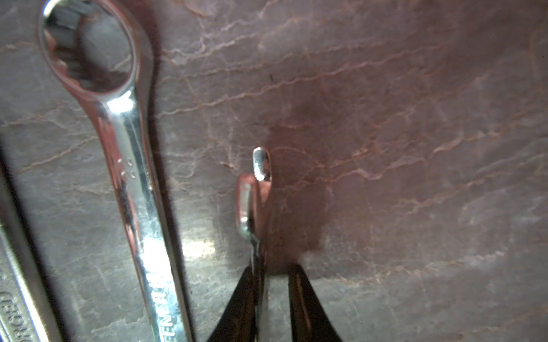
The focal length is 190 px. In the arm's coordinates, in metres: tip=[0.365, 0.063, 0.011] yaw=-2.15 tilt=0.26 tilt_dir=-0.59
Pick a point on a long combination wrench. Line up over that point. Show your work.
Long combination wrench: at (127, 166)
Going straight down, the gripper lands at: (271, 277)
Error right in the picture: about -0.061 m
Error up in the picture: about 0.053 m
Picture right, in the arm's axes = (cos(yaw), sin(yaw)) = (cos(-2.15), sin(-2.15)) = (-0.547, -0.837)
Picture up, in the arm's axes = (-sin(yaw), cos(yaw)) = (0.837, -0.547)
Move = error right * picture right + error up * picture up = -0.061 * (-0.547, -0.837) + 0.053 * (0.837, -0.547) = (0.078, 0.022) m
Target = tip + move = (0.365, 0.063) + (0.078, 0.022) = (0.443, 0.085) m
Distance to move = sqrt(0.078^2 + 0.022^2) = 0.081 m
Lined up before moving (within 0.02 m)? 0.081 >= 0.02, so no
